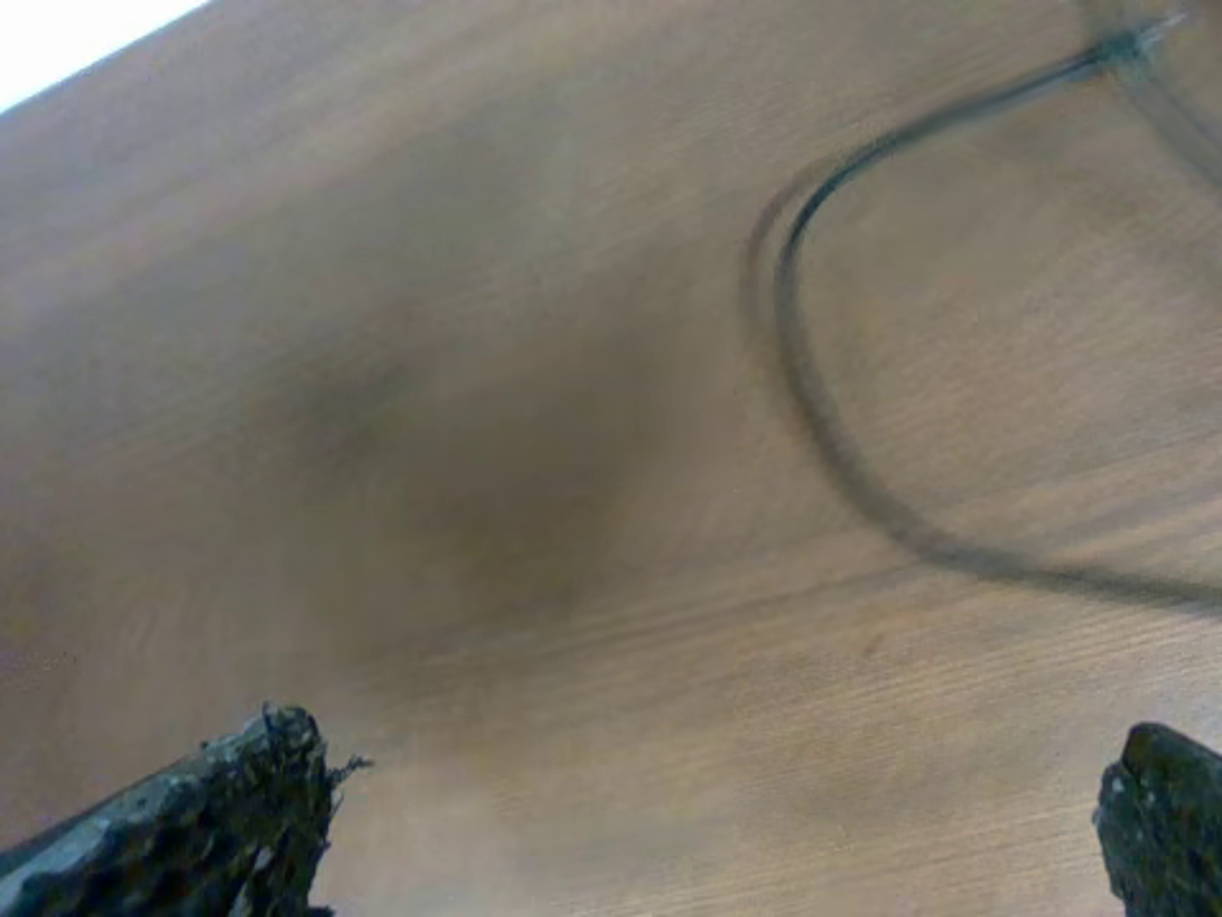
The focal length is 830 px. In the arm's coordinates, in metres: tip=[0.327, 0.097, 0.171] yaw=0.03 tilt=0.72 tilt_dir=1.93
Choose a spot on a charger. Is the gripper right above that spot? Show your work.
Charger: pixel (940, 551)
Spot straight below the gripper: (882, 698)
Offset right in the image ≈ 0.020 m
Offset up in the image ≈ 0.047 m
Image right, in the arm's axes = (cos(yaw), sin(yaw)) = (cos(0.03), sin(0.03)) = (1.000, 0.030)
Image up, in the arm's axes = (-sin(yaw), cos(yaw)) = (-0.030, 1.000)
Move = offset right × image right + offset up × image up = 0.020 × (1.000, 0.030) + 0.047 × (-0.030, 1.000) = (0.019, 0.048) m
Goal = tip + move = (0.327, 0.097) + (0.019, 0.048) = (0.346, 0.145) m
Distance to move = √(0.019² + 0.048²) = 0.052 m
Lined up (within 0.02 m)? 0.052 ≥ 0.02, so no
